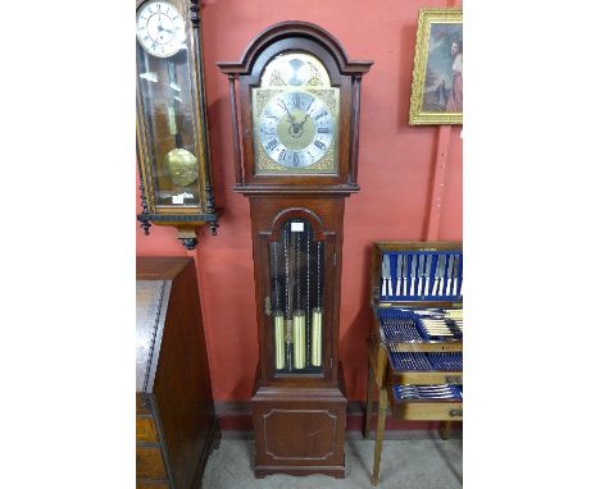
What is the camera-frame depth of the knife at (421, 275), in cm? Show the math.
Edge pixels: (422, 254), (420, 296)
Actual span parallel to the image plane ≈ 19.8 cm
Span in pixels = √((422 - 420)² + (296 - 254)²) = 42 px
Focal length ≈ 340 px
Depth = focal length · actual span / span in pixels = 340 · 19.8 / 42 = 160.3 cm
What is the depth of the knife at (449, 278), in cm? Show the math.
Edge pixels: (450, 254), (450, 296)
Actual span parallel to the image plane ≈ 19.9 cm
Span in pixels = 296 - 254 = 42 px
Depth = focal length · actual span / span in pixels = 340 · 19.9 / 42 = 161.1 cm
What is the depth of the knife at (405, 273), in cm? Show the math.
Edge pixels: (405, 255), (404, 296)
Actual span parallel to the image plane ≈ 19.5 cm
Span in pixels = √((405 - 404)² + (296 - 255)²) = 41 px
Depth = focal length · actual span / span in pixels = 340 · 19.5 / 41 = 161.7 cm
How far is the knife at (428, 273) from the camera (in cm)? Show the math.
Edge pixels: (429, 254), (425, 296)
Actual span parallel to the image plane ≈ 19.9 cm
Span in pixels = √((429 - 425)² + (296 - 254)²) = 42 px
Depth = focal length · actual span / span in pixels = 340 · 19.9 / 42 = 161.1 cm
